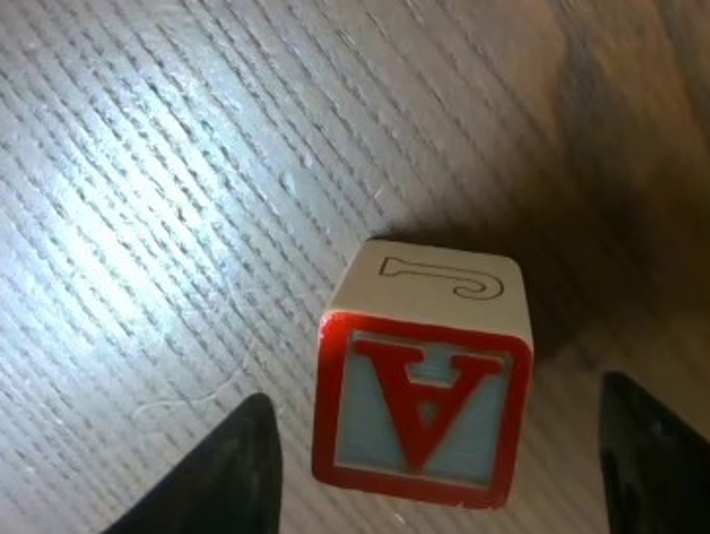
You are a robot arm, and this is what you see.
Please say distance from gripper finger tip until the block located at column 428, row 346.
roughly 0.7 inches

